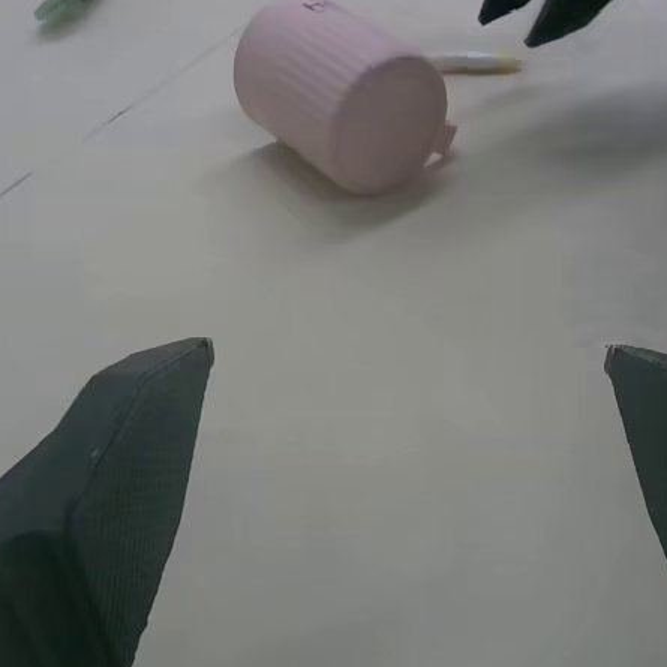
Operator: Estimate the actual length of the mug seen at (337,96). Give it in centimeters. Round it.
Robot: 11 cm
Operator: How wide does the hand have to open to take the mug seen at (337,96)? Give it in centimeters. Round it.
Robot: 7 cm
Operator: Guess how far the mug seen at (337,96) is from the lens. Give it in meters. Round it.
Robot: 0.25 m
